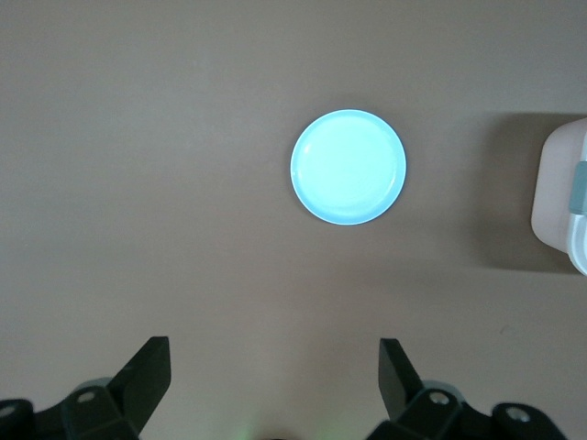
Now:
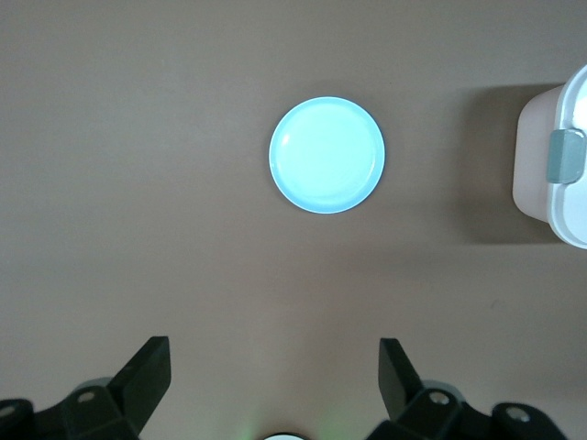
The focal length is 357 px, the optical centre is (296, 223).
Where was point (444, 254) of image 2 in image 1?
[457, 275]
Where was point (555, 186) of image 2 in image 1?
[577, 217]
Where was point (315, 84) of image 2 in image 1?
[343, 96]
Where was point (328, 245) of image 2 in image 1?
[342, 256]
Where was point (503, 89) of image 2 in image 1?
[529, 115]
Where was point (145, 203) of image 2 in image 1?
[165, 199]
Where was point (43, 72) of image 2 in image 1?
[80, 65]
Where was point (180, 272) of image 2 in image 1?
[192, 270]
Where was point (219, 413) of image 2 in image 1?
[218, 413]
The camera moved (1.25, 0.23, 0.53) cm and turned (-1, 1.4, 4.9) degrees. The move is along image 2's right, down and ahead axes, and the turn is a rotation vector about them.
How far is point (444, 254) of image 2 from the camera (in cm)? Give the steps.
In image 1: (457, 275)
Lens distortion: small
Corrected for the turn = (457, 275) rotated by (1, -1.4, -4.9) degrees = (450, 255)
Disparity in x = 450 - 444 = 6 px, too small to triangulate
Depth by eye ≈ 61.5 cm
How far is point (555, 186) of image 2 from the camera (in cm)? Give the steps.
In image 1: (577, 217)
Lens distortion: small
Corrected for the turn = (577, 217) rotated by (1, -1.4, -4.9) degrees = (562, 188)
Disparity in x = 562 - 555 = 7 px, too small to triangulate
Depth by eye ≈ 43.9 cm
